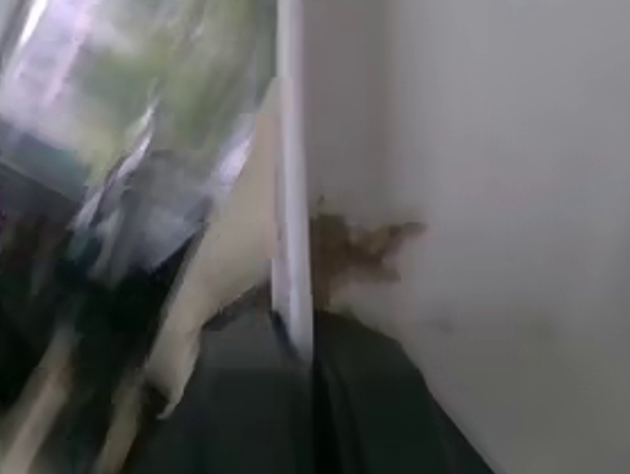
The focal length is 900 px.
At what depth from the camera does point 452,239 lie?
0.109m

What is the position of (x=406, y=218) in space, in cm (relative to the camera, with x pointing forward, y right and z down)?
(10.8, 1.1, -0.2)

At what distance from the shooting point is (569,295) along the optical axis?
0.362 feet

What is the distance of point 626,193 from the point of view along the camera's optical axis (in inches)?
4.46

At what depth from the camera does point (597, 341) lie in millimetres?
111

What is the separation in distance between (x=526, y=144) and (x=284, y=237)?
0.044 m

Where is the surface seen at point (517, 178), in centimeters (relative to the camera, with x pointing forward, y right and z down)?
(11.2, 2.4, -0.7)

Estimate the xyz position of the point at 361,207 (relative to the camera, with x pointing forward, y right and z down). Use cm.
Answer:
(10.5, 0.5, -0.3)

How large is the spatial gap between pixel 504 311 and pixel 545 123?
0.024 meters

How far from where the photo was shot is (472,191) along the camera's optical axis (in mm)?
111

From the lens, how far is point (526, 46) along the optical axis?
0.115 m

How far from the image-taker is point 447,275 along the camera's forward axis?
4.25 inches

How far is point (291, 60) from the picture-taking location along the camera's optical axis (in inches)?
3.38

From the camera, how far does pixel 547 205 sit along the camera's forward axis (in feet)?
0.367

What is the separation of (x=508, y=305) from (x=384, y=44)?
0.114ft
